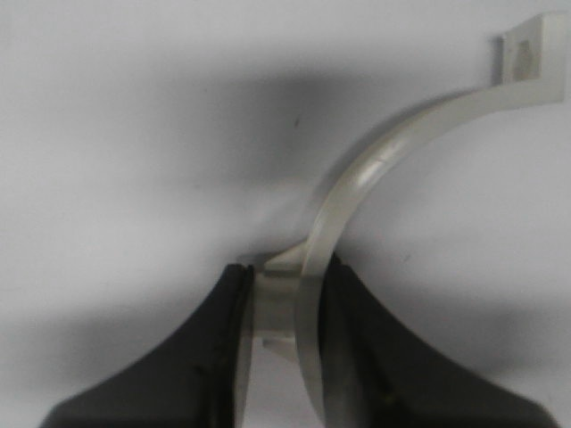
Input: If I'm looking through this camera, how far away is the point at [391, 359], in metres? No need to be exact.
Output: About 0.07 metres from the camera.
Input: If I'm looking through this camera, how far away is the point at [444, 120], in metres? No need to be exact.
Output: About 0.11 metres from the camera.
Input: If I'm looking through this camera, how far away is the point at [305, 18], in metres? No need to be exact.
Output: About 0.12 metres from the camera.
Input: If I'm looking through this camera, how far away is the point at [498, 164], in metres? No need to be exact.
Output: About 0.13 metres from the camera.
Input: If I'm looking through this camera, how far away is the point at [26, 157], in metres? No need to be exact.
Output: About 0.12 metres from the camera.
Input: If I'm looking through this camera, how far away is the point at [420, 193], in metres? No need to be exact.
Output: About 0.13 metres from the camera.
